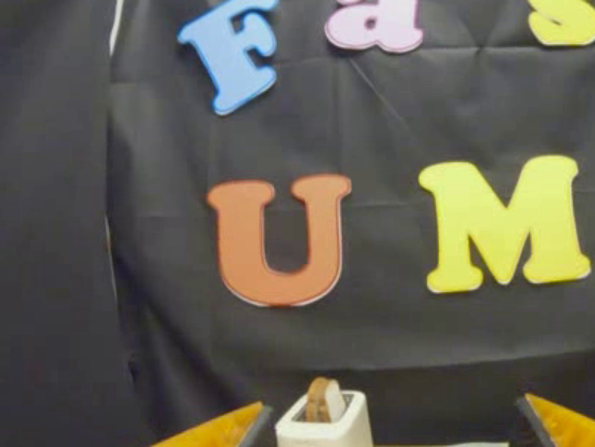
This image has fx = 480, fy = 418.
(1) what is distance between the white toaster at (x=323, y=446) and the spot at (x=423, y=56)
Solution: Approximately 89.8cm.
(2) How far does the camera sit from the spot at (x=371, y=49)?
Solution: 101.1cm from the camera.
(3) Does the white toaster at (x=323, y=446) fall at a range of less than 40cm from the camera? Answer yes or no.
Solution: No
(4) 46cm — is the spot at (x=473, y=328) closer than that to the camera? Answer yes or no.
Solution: No
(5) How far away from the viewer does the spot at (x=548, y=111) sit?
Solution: Roughly 90.1cm from the viewpoint.
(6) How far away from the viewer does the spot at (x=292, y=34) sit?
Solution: About 106.6cm from the camera.
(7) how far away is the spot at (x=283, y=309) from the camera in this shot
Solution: About 98.4cm.
